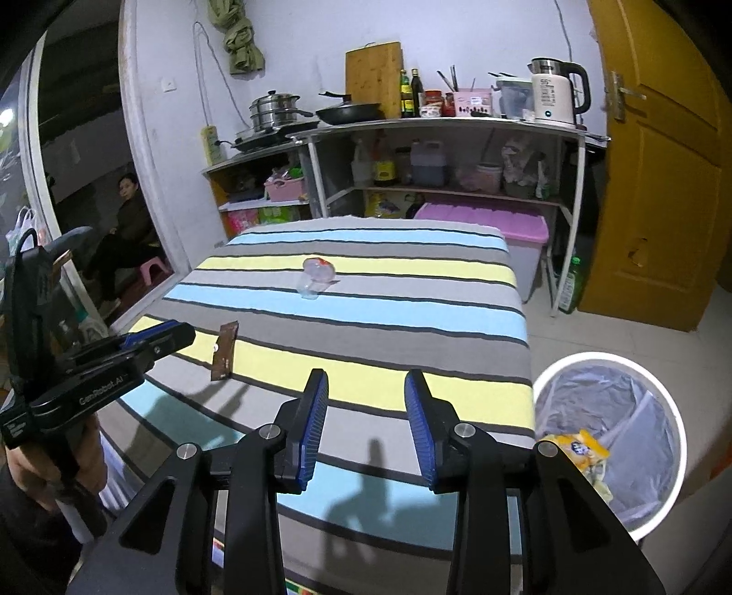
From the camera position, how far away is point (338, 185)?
1.241 metres

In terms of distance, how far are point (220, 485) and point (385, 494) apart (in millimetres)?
139

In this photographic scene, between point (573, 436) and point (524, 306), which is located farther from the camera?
point (524, 306)

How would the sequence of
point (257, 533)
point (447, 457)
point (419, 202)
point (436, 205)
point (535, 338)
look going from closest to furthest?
point (257, 533) → point (447, 457) → point (535, 338) → point (436, 205) → point (419, 202)

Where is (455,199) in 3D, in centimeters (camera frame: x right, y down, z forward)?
(42.2, -49.8, 118.7)

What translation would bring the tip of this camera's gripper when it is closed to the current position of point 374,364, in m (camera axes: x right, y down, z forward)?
(0.008, 0.018, 0.135)

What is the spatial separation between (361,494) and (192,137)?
1664 mm

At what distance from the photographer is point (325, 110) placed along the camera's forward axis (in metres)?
0.970

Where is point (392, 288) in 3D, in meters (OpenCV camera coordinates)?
(0.036, -0.024, 0.361)

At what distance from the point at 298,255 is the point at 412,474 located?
1.310 ft

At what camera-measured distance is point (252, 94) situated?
1334 millimetres

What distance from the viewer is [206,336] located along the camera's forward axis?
1.095 ft

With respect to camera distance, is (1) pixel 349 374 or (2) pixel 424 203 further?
(2) pixel 424 203

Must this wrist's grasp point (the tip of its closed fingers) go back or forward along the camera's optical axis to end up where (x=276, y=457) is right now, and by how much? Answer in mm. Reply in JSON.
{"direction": "back", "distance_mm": 59}

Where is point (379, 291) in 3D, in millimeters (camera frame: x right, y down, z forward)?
(20, -20, 360)

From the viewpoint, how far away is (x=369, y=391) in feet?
0.789

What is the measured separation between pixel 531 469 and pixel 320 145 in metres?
1.249

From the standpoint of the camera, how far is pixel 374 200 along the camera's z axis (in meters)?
1.402

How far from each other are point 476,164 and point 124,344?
1.303 m

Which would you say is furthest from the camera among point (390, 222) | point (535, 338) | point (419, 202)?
point (419, 202)

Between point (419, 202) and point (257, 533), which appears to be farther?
point (419, 202)

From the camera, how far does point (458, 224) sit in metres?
0.493

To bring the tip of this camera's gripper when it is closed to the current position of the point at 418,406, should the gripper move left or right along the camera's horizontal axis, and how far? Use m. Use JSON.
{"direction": "right", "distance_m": 0.018}

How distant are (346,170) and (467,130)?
0.625 metres

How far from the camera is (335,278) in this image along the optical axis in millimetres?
399

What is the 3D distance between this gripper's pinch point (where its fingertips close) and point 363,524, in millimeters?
109

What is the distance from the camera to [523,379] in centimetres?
22.0
